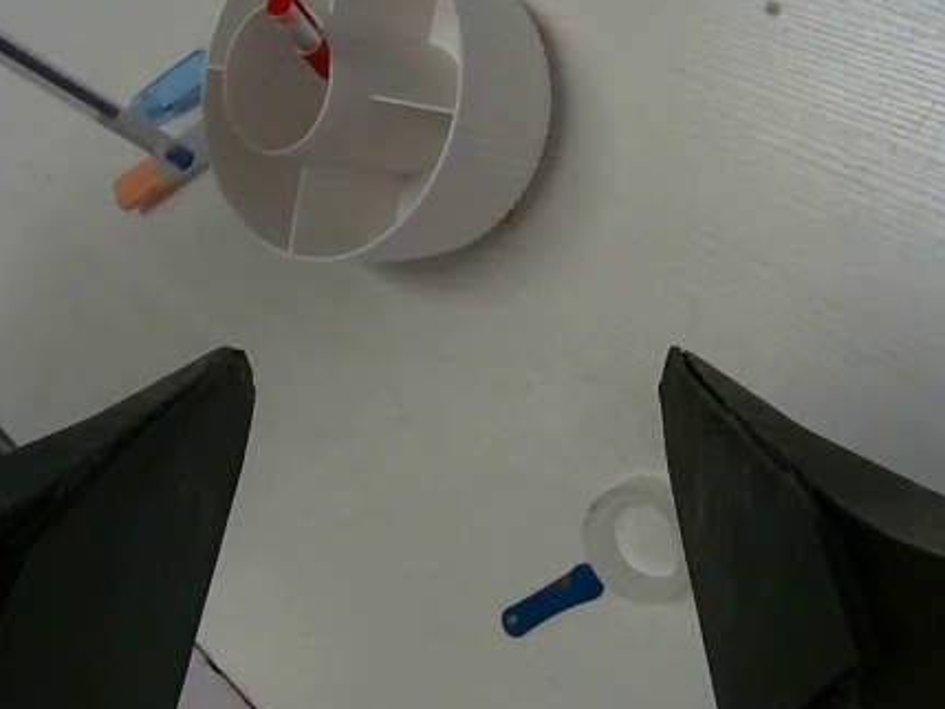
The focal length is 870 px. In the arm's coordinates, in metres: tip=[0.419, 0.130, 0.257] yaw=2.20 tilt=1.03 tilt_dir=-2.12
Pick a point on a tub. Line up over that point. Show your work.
Tub: at (496, 131)
Spot straight below the gripper: (791, 331)
Error right in the image ≈ -0.100 m
Error up in the image ≈ 0.080 m
Image right, in the arm's axes = (cos(yaw), sin(yaw)) = (cos(2.20), sin(2.20)) = (-0.589, 0.808)
Image up, in the arm's axes = (-sin(yaw), cos(yaw)) = (-0.808, -0.589)
Move = error right * image right + error up * image up = -0.100 * (-0.589, 0.808) + 0.080 * (-0.808, -0.589) = (-0.006, -0.128) m
Target = tip + move = (0.419, 0.130) + (-0.006, -0.128) = (0.413, 0.002) m
Length of the move = sqrt((-0.006)^2 + (-0.128)^2) = 0.128 m
Lined up before the move (within 0.02 m)? 0.128 >= 0.02, so no
